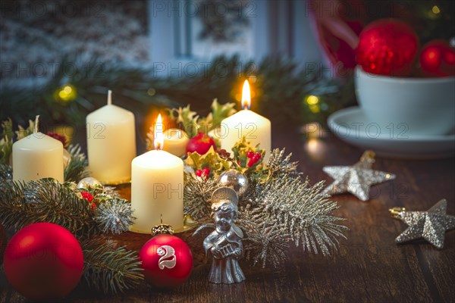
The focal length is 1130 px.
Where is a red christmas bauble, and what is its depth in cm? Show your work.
Position in the image: (387, 48)
Edges: (356, 52), (418, 44)
Size in the image = √((418 − 356)² + (52 − 44)²) = 63 px
Real size ≈ 7.0 cm
Distance from the camera = focal length × real size ÷ size in the image = 1130 × 7.0 ÷ 63 = 125.6 cm
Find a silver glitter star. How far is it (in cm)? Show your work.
Position in the image: (356, 177)
Edges: (324, 189), (393, 174)
Size in the image = √((393 − 324)² + (189 − 174)²) = 71 px
Real size ≈ 7.3 cm
Distance from the camera = focal length × real size ÷ size in the image = 1130 × 7.3 ÷ 71 = 116.2 cm
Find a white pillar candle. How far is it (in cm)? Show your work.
Position in the image: (157, 188)
Edges: (149, 232), (158, 115)
Size in the image = √((158 − 149)² + (232 − 115)²) = 117 px
Real size ≈ 9.6 cm
Distance from the camera = focal length × real size ÷ size in the image = 1130 × 9.6 ÷ 117 = 92.7 cm
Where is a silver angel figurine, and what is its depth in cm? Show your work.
Position in the image: (225, 238)
Edges: (224, 187), (226, 283)
Size in the image = √((226 − 224)² + (283 − 187)²) = 96 px
Real size ≈ 7.6 cm
Distance from the camera = focal length × real size ÷ size in the image = 1130 × 7.6 ÷ 96 = 89.5 cm
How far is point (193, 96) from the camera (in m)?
1.442
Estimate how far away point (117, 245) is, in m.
0.922
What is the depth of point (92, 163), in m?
1.064
